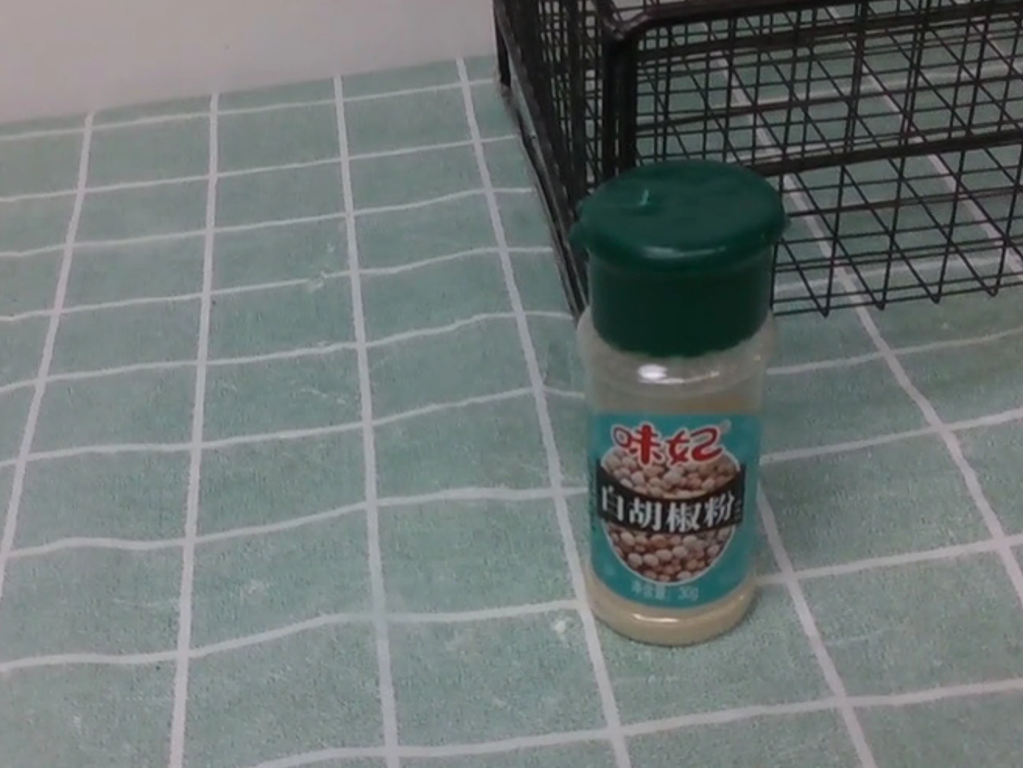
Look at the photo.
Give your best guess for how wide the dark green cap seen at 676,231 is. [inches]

1.3 in

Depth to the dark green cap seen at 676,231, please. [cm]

25.0 cm

